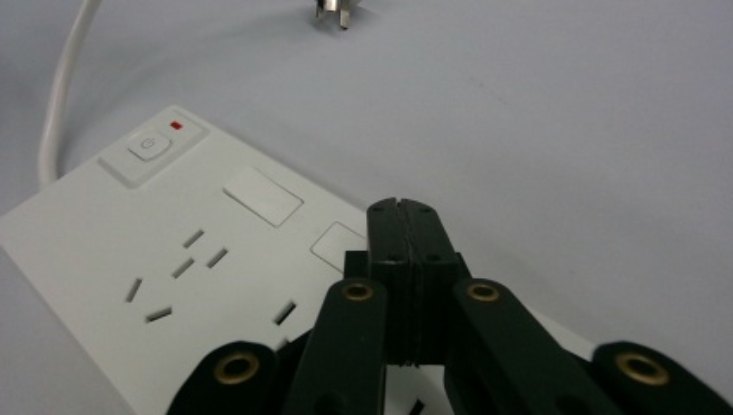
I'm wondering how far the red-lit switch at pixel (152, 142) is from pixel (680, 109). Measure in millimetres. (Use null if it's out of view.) 242 millimetres
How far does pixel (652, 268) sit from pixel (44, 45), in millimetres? 379 millimetres
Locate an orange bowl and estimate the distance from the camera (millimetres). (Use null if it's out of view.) null
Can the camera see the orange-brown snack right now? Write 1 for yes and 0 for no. 0
